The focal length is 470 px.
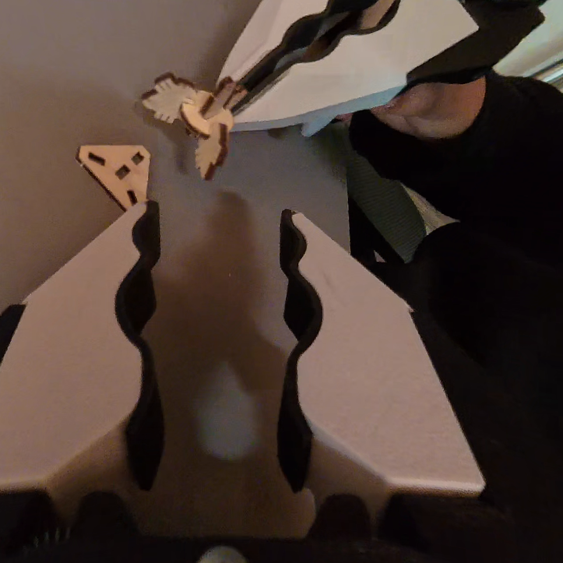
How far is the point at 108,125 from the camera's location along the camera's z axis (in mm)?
159

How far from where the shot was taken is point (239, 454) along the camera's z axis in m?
0.165

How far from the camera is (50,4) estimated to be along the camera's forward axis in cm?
15.4

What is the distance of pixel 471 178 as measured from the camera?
31.4 cm

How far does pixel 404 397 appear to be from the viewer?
7.9cm

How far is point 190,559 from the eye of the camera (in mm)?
52

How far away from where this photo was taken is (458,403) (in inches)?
3.11

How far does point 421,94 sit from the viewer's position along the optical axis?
22.2 centimetres
